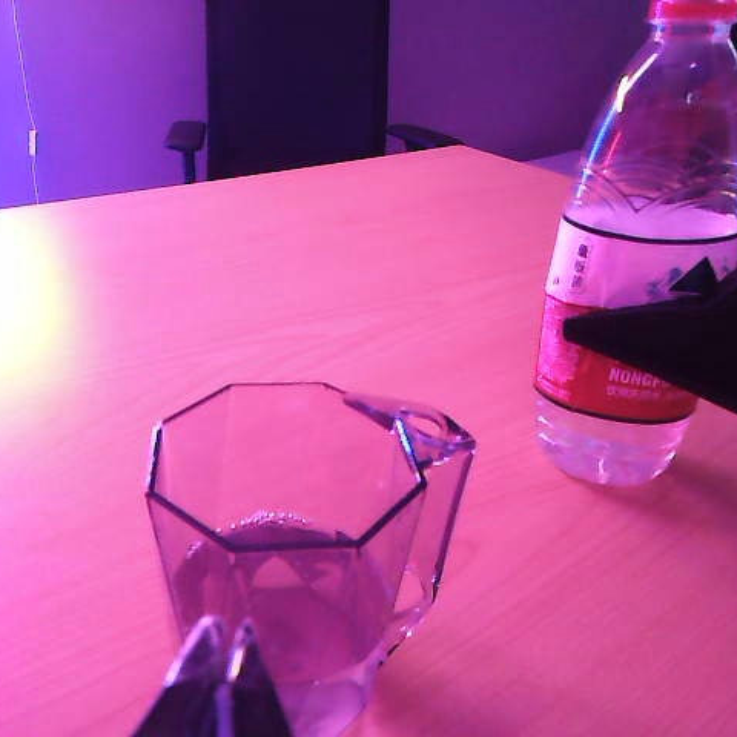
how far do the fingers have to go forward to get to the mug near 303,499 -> Approximately 13.3 cm
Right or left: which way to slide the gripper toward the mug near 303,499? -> Right
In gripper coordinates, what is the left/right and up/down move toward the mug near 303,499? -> 1.0 cm right, 8.4 cm down
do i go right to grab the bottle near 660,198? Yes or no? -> Yes
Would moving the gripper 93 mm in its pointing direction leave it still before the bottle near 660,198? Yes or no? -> Yes
